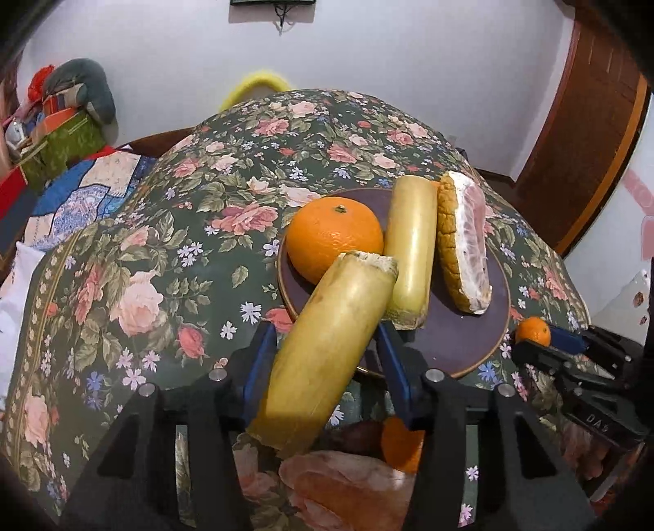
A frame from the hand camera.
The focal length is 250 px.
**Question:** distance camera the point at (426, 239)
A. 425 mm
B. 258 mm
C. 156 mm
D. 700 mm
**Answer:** C

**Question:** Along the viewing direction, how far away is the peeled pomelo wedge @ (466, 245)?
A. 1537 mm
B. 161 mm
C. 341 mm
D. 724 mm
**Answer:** B

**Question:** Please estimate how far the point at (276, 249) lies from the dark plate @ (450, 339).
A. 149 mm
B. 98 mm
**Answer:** A

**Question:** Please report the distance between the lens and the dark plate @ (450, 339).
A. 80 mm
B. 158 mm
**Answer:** B

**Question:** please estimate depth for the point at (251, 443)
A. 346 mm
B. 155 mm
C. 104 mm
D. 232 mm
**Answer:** C

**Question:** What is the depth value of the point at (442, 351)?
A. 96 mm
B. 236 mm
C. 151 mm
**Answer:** C

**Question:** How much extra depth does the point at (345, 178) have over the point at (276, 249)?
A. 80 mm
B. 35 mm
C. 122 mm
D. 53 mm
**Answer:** C

